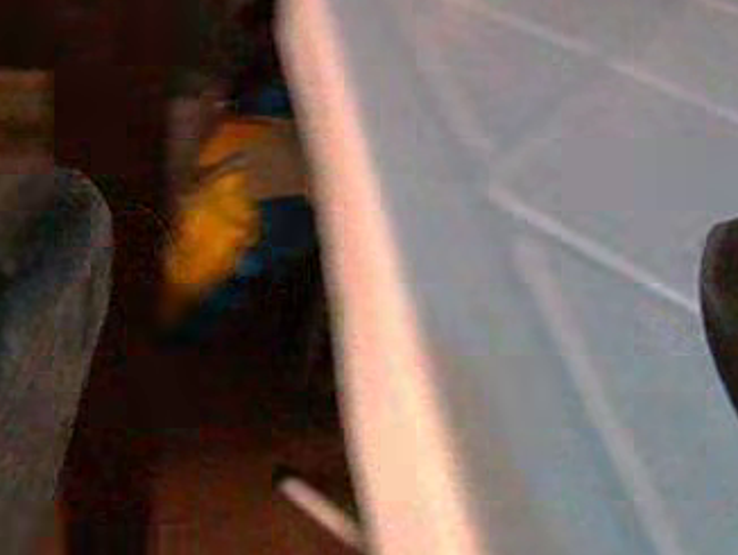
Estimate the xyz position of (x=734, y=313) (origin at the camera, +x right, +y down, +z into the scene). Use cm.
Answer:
(3.8, 0.4, 9.7)

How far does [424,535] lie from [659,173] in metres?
0.134

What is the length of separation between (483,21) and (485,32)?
12 mm

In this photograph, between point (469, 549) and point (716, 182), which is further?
point (716, 182)

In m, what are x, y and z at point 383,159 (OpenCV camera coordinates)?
(0.004, -0.030, 0.231)

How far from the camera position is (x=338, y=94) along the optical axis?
263 millimetres

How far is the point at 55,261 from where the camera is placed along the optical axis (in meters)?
0.083

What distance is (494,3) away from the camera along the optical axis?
0.333 m

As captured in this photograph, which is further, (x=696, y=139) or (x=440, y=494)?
(x=696, y=139)

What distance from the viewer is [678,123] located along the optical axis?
275 millimetres

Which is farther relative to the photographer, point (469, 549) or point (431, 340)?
point (431, 340)

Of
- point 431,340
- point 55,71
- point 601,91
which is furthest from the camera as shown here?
point 55,71

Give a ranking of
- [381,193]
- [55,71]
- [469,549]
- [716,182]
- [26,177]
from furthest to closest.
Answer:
[55,71] > [716,182] > [381,193] > [469,549] > [26,177]

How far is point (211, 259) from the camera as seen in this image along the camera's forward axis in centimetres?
83.4

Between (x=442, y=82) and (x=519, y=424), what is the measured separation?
136mm

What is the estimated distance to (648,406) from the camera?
0.568 feet

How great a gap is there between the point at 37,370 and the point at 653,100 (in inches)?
9.61

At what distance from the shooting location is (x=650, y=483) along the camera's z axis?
158 millimetres

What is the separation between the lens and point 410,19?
0.309 meters

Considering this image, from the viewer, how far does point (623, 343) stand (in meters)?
0.187

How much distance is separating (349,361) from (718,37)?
0.220 m

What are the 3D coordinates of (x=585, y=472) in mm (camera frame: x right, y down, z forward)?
(36, 32, 158)

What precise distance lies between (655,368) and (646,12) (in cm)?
21.5
